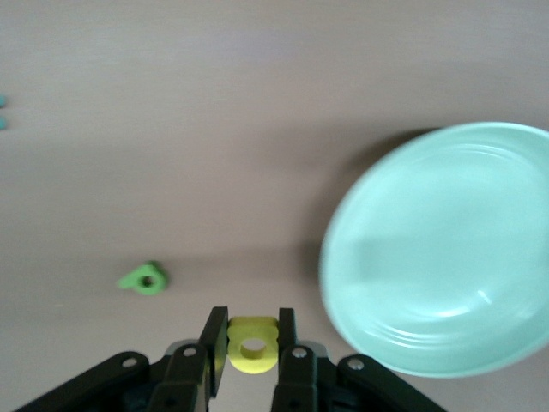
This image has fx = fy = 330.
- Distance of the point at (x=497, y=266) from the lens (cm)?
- Close to 25.4 centimetres.
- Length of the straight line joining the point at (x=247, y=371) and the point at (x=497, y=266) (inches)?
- Around 8.4 inches, point to point.
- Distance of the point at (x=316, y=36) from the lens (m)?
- 0.206 metres, roughly.
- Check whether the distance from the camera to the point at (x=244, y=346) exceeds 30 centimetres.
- no
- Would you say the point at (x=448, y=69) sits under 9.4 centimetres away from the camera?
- no
